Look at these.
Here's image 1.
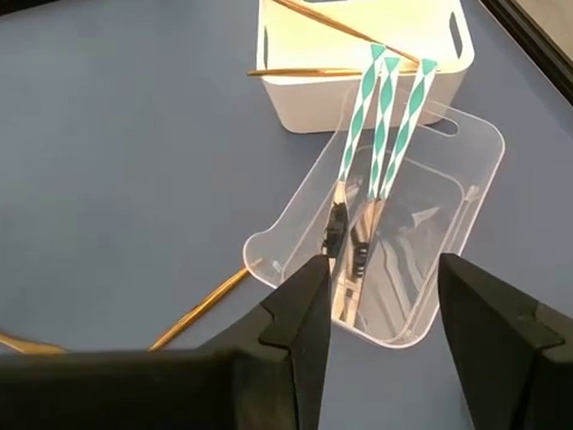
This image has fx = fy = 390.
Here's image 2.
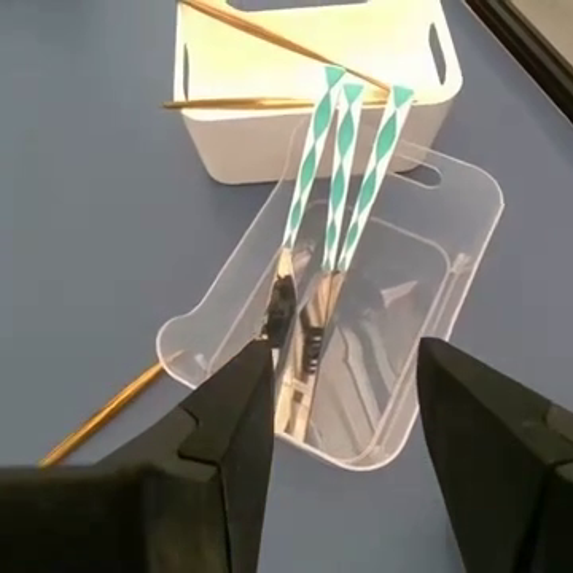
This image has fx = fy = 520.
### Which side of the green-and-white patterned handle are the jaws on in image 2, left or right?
left

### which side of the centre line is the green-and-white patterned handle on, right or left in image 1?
right

